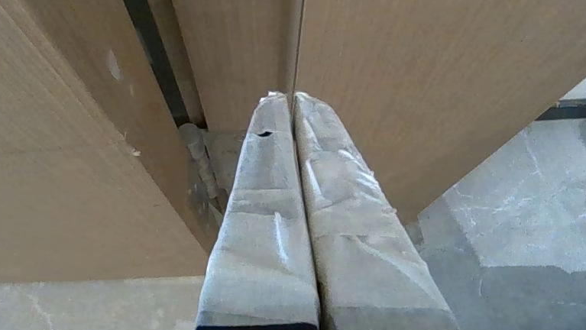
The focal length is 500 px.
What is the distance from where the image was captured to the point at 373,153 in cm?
40.9

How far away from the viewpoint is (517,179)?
0.746 meters

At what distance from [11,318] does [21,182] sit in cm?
47.4

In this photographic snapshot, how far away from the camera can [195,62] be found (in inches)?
11.13

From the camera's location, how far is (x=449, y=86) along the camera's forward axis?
0.997ft

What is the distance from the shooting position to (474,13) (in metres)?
0.233

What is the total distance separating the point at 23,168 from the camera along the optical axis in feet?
0.756

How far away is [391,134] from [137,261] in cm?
29.8

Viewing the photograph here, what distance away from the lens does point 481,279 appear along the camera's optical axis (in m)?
0.694

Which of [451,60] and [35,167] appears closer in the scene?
[35,167]

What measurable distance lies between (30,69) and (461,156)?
1.199ft

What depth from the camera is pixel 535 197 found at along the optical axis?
73.8 cm

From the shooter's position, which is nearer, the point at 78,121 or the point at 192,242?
the point at 78,121

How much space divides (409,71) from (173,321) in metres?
0.492

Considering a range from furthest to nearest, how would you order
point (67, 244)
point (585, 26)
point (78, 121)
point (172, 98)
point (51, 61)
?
point (67, 244), point (172, 98), point (585, 26), point (78, 121), point (51, 61)

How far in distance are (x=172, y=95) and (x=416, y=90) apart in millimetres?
154

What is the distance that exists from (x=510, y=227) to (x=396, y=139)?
41.7cm

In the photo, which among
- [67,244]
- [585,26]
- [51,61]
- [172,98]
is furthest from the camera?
[67,244]

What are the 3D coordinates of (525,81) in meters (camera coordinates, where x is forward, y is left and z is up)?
(0.306, -0.137, 0.050)

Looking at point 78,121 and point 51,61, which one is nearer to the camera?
point 51,61

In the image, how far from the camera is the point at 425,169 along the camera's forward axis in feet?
1.514

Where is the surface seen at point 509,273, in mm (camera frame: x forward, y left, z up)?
(700, -287, -144)

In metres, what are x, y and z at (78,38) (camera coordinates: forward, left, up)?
(0.155, 0.070, 0.041)
